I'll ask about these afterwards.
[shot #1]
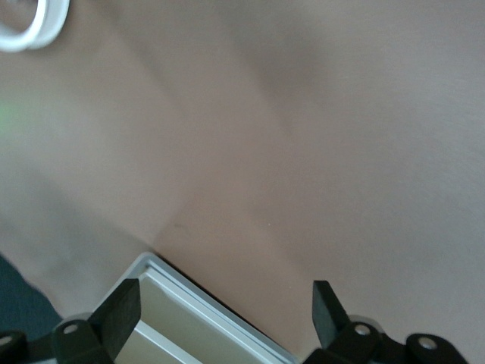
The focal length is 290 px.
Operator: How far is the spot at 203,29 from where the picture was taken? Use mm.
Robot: The spot at 203,29 sits about 238 mm away.
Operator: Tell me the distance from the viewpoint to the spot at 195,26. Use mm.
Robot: The spot at 195,26 sits about 239 mm away.
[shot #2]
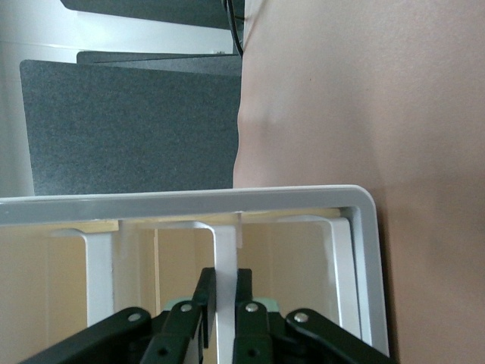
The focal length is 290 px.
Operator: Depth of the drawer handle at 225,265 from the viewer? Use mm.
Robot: It's roughly 153 mm from the lens.
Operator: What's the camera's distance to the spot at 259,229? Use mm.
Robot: The depth is 268 mm.
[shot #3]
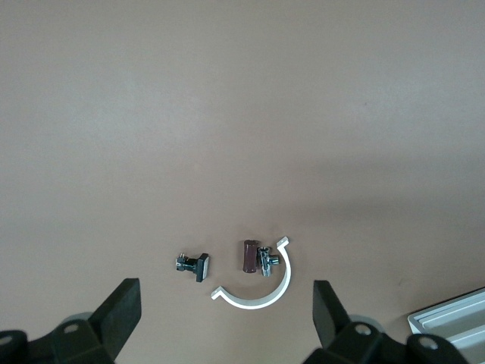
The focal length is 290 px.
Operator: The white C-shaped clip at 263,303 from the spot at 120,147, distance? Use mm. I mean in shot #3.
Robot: That's roughly 428 mm.
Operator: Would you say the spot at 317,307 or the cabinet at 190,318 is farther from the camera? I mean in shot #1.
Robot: It would be the cabinet at 190,318.
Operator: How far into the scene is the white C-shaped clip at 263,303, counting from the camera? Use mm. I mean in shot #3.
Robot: It's about 609 mm away.
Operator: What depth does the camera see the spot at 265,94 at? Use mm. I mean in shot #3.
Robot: Its depth is about 558 mm.
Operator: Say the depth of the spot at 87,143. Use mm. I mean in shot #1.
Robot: I'd say 353 mm.
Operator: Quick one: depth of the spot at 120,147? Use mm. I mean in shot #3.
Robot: It's 570 mm away.
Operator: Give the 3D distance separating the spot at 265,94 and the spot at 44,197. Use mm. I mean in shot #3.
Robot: Around 484 mm, point to point.
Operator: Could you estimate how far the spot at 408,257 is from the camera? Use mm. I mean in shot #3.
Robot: Its depth is about 618 mm.
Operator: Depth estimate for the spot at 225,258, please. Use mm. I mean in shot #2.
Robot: Depth: 153 mm.
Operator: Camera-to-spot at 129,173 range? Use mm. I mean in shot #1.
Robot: 356 mm or so.
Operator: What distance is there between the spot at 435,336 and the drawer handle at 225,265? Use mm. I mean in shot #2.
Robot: Looks like 108 mm.
